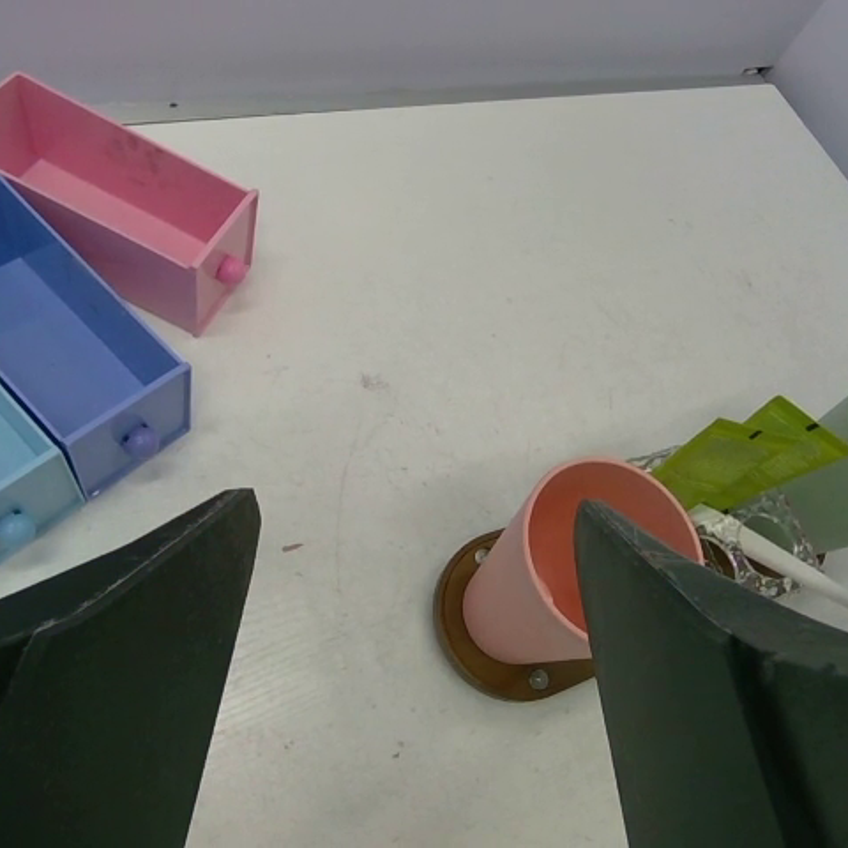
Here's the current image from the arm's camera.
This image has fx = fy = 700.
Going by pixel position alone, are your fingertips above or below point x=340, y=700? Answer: above
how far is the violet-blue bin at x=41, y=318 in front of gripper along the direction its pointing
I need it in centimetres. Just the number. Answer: 24.4
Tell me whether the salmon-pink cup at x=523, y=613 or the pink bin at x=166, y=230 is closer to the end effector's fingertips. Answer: salmon-pink cup
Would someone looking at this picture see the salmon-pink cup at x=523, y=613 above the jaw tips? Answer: no
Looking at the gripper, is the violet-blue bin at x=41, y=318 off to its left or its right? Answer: left
